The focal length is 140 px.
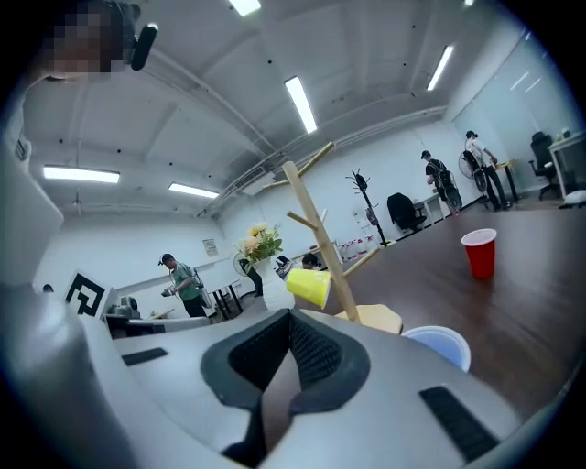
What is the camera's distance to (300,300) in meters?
0.492

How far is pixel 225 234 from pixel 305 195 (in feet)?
15.755

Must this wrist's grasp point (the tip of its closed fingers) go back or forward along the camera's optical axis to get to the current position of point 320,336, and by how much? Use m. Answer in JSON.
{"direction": "back", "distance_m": 0.034}

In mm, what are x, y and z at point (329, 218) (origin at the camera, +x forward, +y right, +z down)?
(3314, 892, -522)

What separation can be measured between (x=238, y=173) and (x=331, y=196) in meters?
2.530

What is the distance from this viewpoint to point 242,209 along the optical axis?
415.7 cm

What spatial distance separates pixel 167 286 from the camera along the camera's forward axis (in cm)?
235.6

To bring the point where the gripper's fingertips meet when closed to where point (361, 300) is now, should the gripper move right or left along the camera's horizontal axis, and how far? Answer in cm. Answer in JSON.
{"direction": "right", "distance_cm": 18.3}

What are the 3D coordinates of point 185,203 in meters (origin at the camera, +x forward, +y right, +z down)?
(3.105, -2.893, -0.967)

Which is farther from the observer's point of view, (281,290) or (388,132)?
(388,132)

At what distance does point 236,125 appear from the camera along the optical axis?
2.093 metres

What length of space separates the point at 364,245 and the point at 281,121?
325.0 centimetres

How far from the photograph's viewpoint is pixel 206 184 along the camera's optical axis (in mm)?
3126

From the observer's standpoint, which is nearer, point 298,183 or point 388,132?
point 298,183

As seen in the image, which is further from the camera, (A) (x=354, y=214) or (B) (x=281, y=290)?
(A) (x=354, y=214)

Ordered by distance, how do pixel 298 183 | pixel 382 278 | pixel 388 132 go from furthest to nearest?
pixel 388 132
pixel 382 278
pixel 298 183

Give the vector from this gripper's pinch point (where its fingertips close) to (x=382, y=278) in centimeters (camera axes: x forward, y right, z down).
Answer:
(26.6, 28.1, 6.8)

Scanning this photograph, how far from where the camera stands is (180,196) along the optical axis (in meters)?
2.786

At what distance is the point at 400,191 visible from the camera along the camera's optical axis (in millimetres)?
2684

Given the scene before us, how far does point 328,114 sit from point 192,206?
436.4 cm

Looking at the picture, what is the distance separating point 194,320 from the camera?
144 mm

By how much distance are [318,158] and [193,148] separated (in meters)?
3.159

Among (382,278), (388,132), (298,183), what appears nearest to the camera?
(298,183)

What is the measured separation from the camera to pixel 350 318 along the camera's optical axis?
21.1cm

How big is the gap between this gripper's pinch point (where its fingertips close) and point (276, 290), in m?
0.335

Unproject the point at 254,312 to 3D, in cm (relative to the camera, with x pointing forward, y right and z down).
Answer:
(55.1, -17.0, 32.0)

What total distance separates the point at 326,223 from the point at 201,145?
322.3cm
